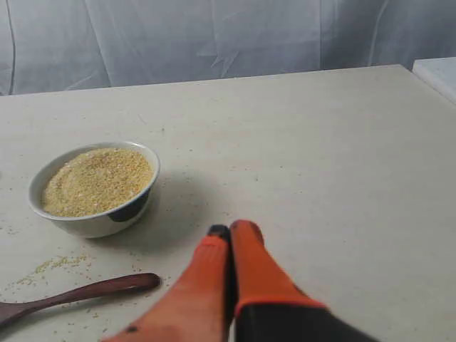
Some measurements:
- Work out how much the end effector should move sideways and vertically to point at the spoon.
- Needs 6.9 inches to the left and 5.7 inches down to point at the spoon.
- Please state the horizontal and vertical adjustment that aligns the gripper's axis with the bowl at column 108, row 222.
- The alignment correction needed for the bowl at column 108, row 222 in the gripper frame is 4.2 inches to the left and 3.7 inches down.
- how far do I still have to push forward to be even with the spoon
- 4.9 inches more.
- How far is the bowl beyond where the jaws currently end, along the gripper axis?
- About 7.0 inches.
